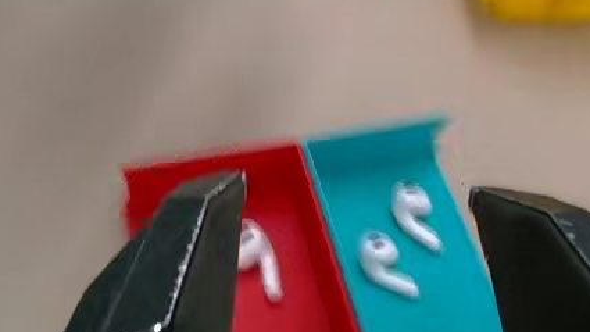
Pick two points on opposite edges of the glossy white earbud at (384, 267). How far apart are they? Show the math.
Physical span ≈ 3.0 cm
Edge pixels: (366, 233), (398, 293)
Span in pixels = √((398 − 366)² + (293 − 233)²) = 68 px
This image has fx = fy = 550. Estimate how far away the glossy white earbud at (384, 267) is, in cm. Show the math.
Depth = focal length × physical span ÷ span in pixels = 550 × 3.0 ÷ 68 = 24.3 cm
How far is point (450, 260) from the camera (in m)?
0.254
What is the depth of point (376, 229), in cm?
25.4
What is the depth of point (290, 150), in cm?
23.1
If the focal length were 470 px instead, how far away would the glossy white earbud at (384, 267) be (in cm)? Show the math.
Depth = focal length × physical span ÷ span in pixels = 470 × 3.0 ÷ 68 = 20.7 cm
